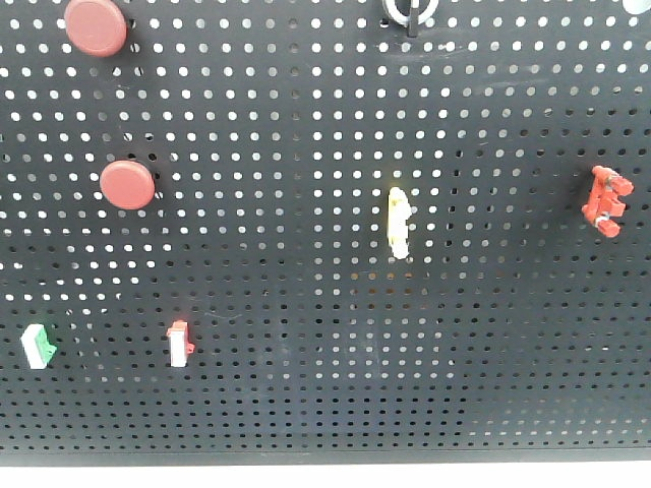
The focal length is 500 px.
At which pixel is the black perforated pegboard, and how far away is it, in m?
(233, 232), 0.416 m
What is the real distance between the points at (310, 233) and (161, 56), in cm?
17.5
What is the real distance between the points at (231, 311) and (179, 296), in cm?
4.7
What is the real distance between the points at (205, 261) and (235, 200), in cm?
6.3
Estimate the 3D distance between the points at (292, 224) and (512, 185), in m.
0.182
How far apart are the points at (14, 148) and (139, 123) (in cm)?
9.9
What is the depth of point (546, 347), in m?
0.474
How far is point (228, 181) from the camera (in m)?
0.395
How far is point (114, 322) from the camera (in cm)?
45.6
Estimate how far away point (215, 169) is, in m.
0.390
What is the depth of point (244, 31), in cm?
35.0
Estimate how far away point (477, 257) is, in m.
0.432
